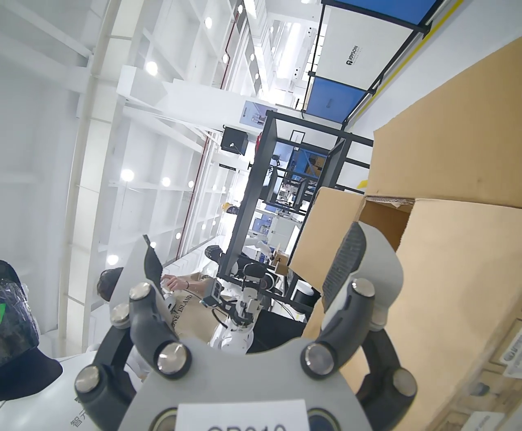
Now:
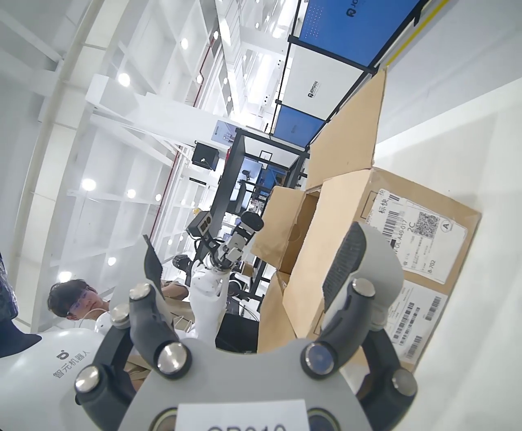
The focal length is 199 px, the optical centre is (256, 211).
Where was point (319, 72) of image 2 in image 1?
[359, 35]
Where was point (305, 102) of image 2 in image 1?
[343, 71]
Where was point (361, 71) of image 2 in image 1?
[410, 30]
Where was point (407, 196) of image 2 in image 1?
out of view
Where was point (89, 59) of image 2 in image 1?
[117, 51]
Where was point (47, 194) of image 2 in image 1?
[91, 186]
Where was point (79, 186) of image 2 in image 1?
[119, 177]
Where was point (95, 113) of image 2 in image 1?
[127, 105]
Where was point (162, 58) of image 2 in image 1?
[186, 41]
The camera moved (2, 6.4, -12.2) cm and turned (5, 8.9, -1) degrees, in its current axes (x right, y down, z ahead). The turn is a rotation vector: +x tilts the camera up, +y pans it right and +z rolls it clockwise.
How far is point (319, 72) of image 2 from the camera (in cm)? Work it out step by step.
Match in image 1: (359, 35)
Lens distortion: too large to triangulate
Depth by eye ≈ 255.4 cm
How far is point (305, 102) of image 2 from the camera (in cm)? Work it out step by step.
Match in image 1: (343, 71)
Lens distortion: too large to triangulate
Depth by eye ≈ 316.4 cm
